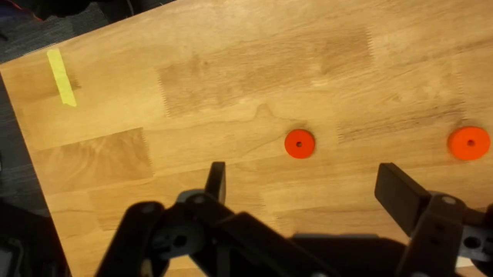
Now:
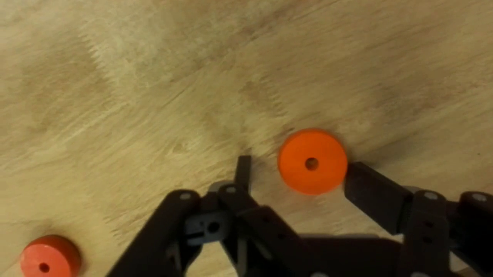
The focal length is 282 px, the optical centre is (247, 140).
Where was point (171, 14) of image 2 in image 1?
[420, 31]
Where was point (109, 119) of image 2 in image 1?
[363, 75]
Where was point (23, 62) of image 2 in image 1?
[329, 37]
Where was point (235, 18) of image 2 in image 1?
[454, 40]
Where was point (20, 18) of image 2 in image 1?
[337, 16]
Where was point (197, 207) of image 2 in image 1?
on the gripper
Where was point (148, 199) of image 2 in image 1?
[367, 121]
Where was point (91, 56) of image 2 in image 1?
[368, 42]
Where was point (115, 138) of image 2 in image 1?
[362, 86]
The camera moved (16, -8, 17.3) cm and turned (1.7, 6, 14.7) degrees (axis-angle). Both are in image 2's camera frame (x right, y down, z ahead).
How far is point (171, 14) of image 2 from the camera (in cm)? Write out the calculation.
In image 1: (420, 31)
Lens distortion: small
Without the rotation = (420, 31) rotated by (-1.7, -6, -14.7) degrees = (351, 12)
Parallax in x = 351 - 171 = 180 px
Pixels from centre = 351 - 247 = 104 px
Depth = (focal length × move right - pixels from centre × move ahead) / parallax = (282 × 16 - 104 × 17.3) / 180 = (4512 - 1799.2) / 180 = 2712.8 / 180 = 15.1 cm
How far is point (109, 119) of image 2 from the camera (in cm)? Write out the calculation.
In image 1: (363, 75)
Lens distortion: small
Without the rotation = (363, 75) rotated by (-1.7, -6, -14.7) degrees = (311, 63)
Parallax in x = 311 - 109 = 202 px
Pixels from centre = 311 - 247 = 64 px
Depth = (focal length × move right - pixels from centre × move ahead) / parallax = (282 × 16 - 64 × 17.3) / 202 = (4512 - 1107.2) / 202 = 3404.8 / 202 = 16.9 cm
